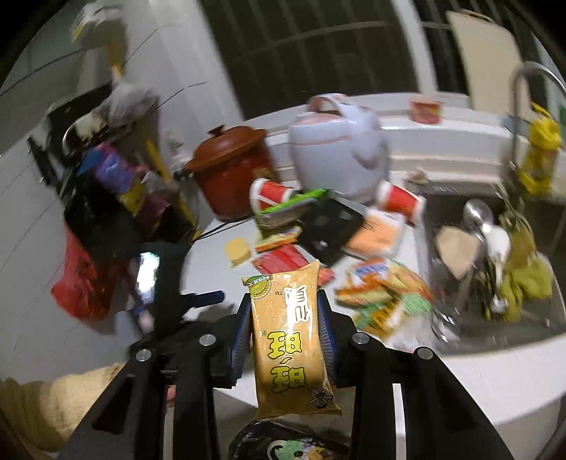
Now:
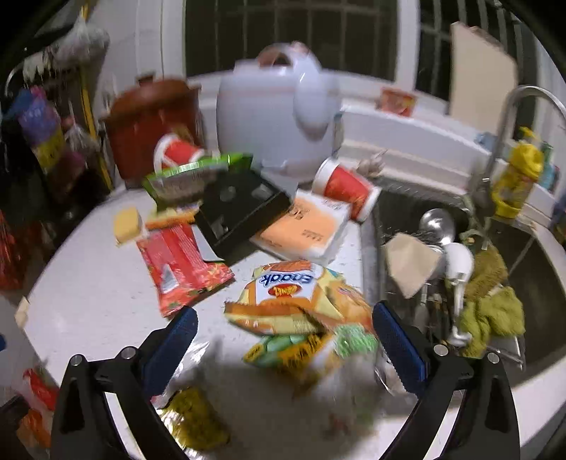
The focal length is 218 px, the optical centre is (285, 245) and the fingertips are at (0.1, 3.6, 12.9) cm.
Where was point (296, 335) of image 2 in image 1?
[380, 302]
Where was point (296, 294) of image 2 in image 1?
[377, 277]
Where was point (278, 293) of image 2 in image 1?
[366, 279]
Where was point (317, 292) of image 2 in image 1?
[390, 275]
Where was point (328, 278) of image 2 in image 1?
[396, 267]
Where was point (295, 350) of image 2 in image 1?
[380, 312]
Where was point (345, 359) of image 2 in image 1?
[411, 315]
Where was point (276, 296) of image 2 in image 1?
[365, 280]
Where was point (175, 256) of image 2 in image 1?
[292, 267]
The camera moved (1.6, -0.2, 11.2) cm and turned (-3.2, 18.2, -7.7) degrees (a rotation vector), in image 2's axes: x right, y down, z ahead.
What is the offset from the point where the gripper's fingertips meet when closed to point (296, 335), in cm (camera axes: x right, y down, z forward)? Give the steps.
Match in image 1: (380, 302)
Lens distortion: too large to triangulate
Estimated depth ≈ 15.5 cm
Right of the camera ≈ 0.9 cm
Down from the camera ≈ 6.8 cm
From the fingertips = (right, down, depth) - fingertips = (0.9, 6.8, 15.5) - (0.1, 3.6, 12.9) = (0.8, 3.2, 2.6) cm
Between the fingers? no
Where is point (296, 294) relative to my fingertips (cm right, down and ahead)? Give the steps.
Match in image 1: (377, 277)
Lens distortion: too large to triangulate
Estimated depth ≈ 15.8 cm
Right of the camera = (x - centre x) × depth / focal length = (296 - 285) × 15.8 / 218 = 0.8 cm
Down from the camera = (y - centre y) × depth / focal length = (294 - 245) × 15.8 / 218 = 3.6 cm
From the fingertips = (right, down, depth) - fingertips = (0.8, 3.6, 15.8) - (0.1, 3.6, 12.9) = (0.7, 0.0, 2.9) cm
Between the fingers? no
